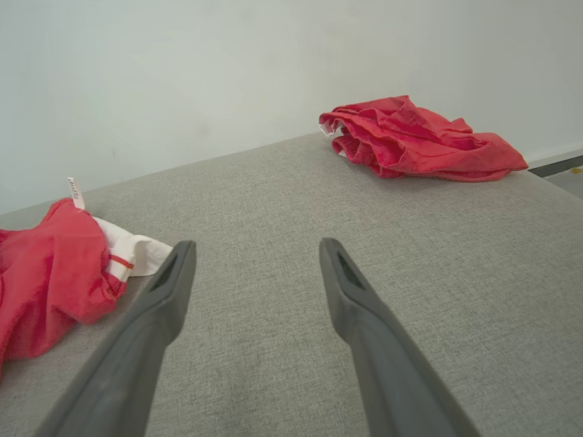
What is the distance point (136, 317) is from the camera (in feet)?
0.239

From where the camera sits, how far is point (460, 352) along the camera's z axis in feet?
0.554

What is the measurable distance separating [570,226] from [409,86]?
509 mm

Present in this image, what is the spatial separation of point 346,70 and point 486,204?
44.9cm

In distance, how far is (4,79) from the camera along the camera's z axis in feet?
1.583

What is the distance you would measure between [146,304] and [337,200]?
0.234 meters

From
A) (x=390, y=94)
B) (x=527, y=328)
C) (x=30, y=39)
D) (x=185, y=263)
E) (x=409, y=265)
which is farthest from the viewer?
(x=390, y=94)

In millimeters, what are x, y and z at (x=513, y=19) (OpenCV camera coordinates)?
(449, -403, 672)

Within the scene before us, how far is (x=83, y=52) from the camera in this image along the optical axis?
498 mm

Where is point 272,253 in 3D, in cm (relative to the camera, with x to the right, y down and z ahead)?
(-1.6, 2.8, 24.2)

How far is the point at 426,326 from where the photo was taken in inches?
7.21

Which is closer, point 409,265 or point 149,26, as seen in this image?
point 409,265

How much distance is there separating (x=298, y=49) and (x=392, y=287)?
520 millimetres

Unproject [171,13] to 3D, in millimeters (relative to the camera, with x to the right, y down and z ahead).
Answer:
(-196, -334, 509)

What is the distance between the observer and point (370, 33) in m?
0.606

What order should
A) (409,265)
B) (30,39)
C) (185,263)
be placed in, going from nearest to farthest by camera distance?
(185,263), (409,265), (30,39)

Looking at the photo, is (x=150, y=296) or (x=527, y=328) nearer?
(x=150, y=296)

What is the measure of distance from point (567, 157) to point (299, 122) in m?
0.785

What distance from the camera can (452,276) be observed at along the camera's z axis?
21.2cm

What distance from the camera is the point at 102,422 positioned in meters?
0.050

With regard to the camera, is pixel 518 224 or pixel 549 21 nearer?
pixel 518 224

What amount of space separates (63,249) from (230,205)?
14.7cm

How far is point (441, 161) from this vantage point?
28.5 cm
